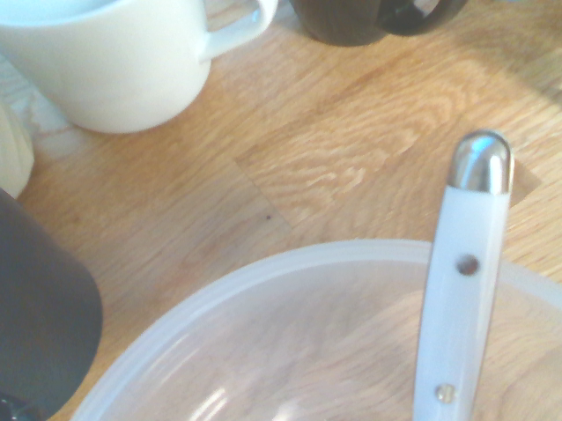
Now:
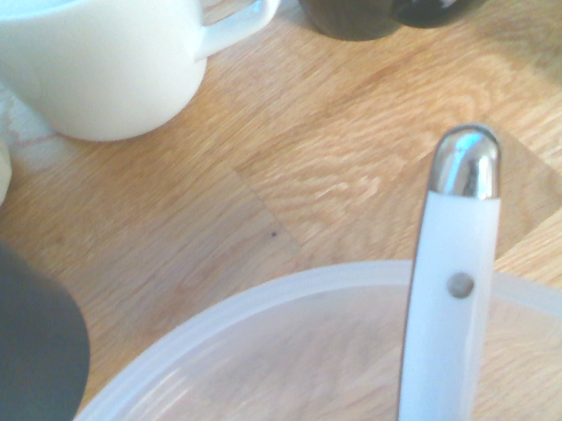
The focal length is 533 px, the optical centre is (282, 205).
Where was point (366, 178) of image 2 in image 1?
[352, 169]
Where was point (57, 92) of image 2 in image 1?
[78, 88]
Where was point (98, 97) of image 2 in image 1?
[114, 92]
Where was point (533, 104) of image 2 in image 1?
[504, 105]
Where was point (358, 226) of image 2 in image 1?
[344, 211]
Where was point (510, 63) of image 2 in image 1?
[485, 68]
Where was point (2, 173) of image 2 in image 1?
[25, 161]
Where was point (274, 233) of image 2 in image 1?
[268, 217]
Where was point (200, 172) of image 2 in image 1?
[203, 162]
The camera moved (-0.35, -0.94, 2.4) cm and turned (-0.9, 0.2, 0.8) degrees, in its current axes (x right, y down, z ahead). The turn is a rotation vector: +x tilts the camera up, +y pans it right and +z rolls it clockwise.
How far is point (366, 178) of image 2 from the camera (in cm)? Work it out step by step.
Same point in image 1: (352, 169)
Lens distortion: small
Without the rotation = (352, 169) rotated by (0.9, -0.2, -0.8) degrees = (350, 160)
Parallax in y = 160 − 178 = -18 px
Pixels from centre = 160 − 205 = -45 px
Depth = (focal length × move down − pixels from centre × move ahead) / parallax = (533 × (-0.94) − (-45) × 2.4) / (-18) = (-501.02 − (-108)) / (-18) = -393.02 / (-18) = 21.8 cm
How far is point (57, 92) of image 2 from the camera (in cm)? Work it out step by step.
Same point in image 1: (78, 88)
Lens distortion: small
Without the rotation = (78, 88) rotated by (0.9, -0.2, -0.8) degrees = (73, 82)
Parallax in x = 73 − 57 = 16 px
Pixels from centre = 73 − 282 = -209 px
Depth = (focal length × move right − pixels from centre × move ahead) / parallax = (533 × (-0.35) − (-209) × 2.4) / 16 = (-186.55 − (-501.6)) / 16 = 315.05 / 16 = 19.7 cm
